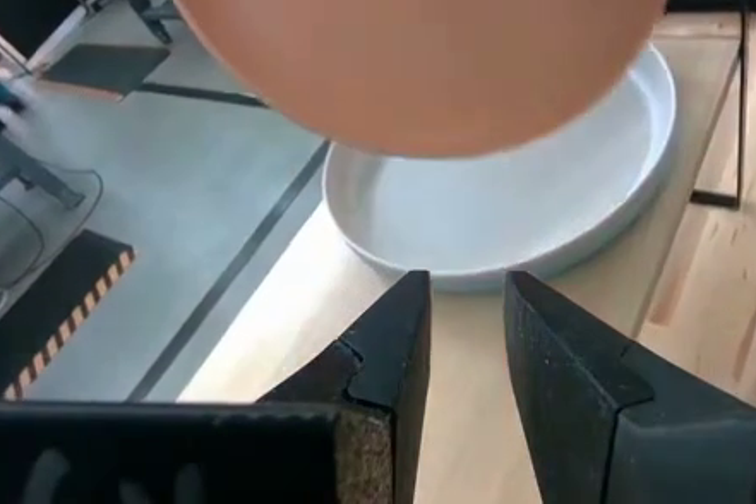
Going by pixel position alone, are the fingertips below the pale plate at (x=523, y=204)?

yes

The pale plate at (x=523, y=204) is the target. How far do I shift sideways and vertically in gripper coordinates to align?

right 1.5 inches / down 1.6 inches

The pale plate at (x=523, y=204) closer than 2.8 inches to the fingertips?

no

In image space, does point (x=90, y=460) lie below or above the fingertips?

below

